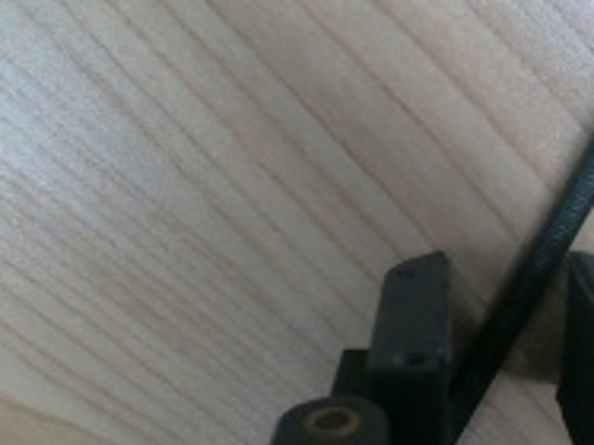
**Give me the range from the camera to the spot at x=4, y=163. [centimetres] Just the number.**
11.4

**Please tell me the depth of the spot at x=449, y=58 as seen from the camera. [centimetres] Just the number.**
9.6

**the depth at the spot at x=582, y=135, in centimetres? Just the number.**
9.4

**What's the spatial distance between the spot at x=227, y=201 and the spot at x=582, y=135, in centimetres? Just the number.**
5.3

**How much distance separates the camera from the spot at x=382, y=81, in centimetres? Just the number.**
9.9

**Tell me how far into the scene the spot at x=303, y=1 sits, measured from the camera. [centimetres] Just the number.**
9.9

